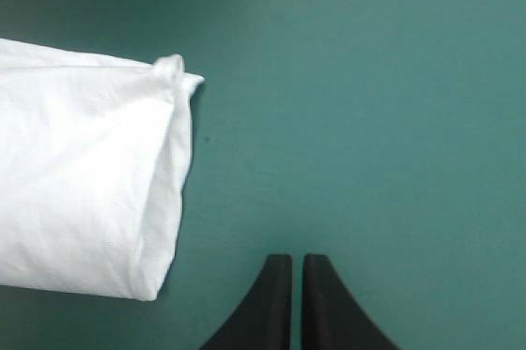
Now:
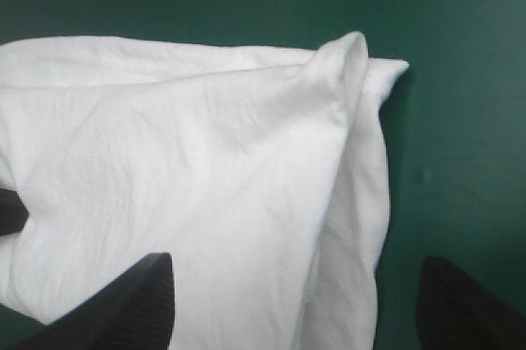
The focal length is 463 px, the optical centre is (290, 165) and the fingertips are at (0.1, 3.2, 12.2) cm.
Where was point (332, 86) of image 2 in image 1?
[168, 80]
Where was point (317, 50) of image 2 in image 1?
[154, 61]
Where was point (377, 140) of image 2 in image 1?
[186, 116]
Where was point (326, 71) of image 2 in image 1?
[165, 72]
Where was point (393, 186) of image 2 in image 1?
[192, 144]
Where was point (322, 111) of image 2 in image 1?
[159, 94]
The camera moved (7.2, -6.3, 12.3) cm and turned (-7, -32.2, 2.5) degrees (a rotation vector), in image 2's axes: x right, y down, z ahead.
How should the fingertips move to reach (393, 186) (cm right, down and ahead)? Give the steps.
In image 1: (192, 144)
Lens distortion: small
With the camera's turn undone = (192, 144) rotated by (7, 32.2, -2.5) degrees = (459, 82)
Shift in y = 82 − 186 = -104 px
Pixels from centre = 82 − 165 = -83 px
Depth = (focal length × move down − pixels from centre × move ahead) ÷ shift = (463 × (-6.3) − (-83) × 12.3) ÷ (-104) = (-2916.9 − (-1020.9)) ÷ (-104) = -1896 ÷ (-104) = 18.2 cm
Right of the camera = (x − centre x) × depth ÷ focal length = (393 − 290) × 18.2 ÷ 463 = 4.0 cm
Down from the camera = (y − centre y) × depth ÷ focal length = (186 − 165) × 18.2 ÷ 463 = 0.8 cm
From the fingertips = (right, down, depth) − fingertips = (4.0, 0.8, 18.2) − (0.1, 3.2, 12.2) = (3.9, -2.4, 6.0) cm
Between the fingers? no
